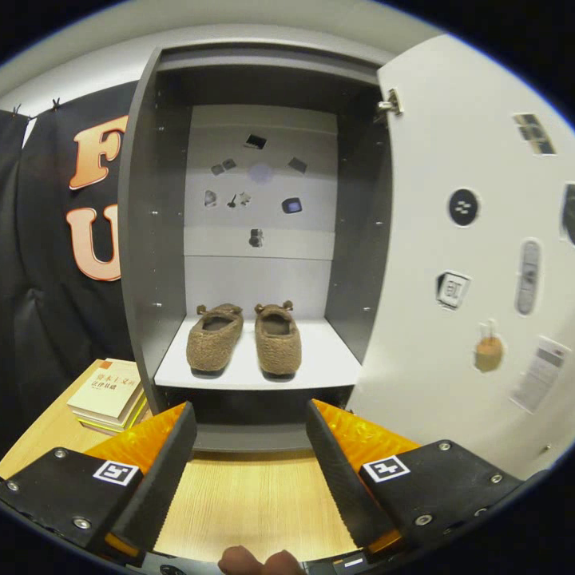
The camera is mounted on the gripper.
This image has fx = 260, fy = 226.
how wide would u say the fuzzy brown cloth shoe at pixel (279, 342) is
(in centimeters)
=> 6.8 cm or so.
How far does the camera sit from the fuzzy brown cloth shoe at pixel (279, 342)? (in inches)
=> It's 14.8 in away.
